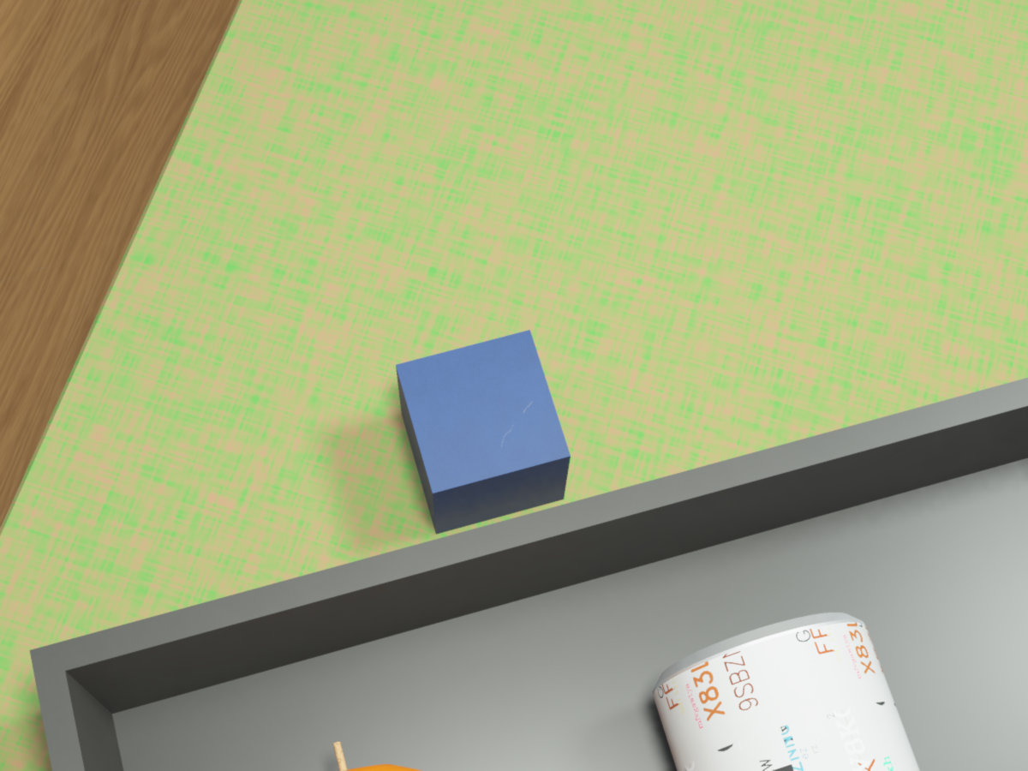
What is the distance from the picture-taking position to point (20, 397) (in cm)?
127.5

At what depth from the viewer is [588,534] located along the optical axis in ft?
1.800

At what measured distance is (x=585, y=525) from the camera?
54.0 cm

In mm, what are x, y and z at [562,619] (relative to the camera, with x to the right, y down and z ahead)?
(17, 84, 602)

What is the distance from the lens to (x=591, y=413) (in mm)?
635

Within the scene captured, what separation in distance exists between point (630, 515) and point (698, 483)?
25mm

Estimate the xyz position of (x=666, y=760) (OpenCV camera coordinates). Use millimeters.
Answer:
(53, 130, 585)

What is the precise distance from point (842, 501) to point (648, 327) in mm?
101

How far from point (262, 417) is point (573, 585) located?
13.3 centimetres

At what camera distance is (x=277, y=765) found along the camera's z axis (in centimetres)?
58.1

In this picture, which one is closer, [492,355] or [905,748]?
[905,748]

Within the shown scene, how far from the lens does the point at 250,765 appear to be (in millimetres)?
581

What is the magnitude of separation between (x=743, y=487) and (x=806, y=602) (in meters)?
0.078

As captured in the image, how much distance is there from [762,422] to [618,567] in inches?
3.26

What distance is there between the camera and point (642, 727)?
0.589 metres

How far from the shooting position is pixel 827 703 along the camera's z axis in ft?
1.705

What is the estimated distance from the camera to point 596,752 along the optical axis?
0.585 metres

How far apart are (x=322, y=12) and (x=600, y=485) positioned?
0.766ft

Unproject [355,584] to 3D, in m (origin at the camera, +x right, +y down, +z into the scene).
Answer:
(-0.050, 0.063, 0.532)

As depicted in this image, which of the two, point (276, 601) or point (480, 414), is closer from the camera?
point (276, 601)
